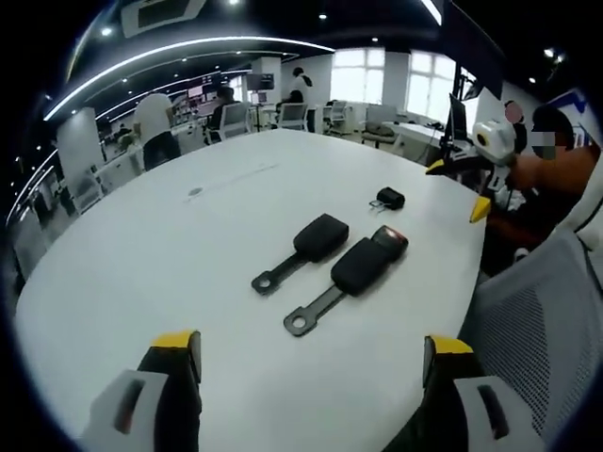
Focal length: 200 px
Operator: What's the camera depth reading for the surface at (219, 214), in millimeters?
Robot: 351 millimeters
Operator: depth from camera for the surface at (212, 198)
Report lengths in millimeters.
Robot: 401 millimeters
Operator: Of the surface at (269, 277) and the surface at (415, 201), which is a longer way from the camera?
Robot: The surface at (415, 201)
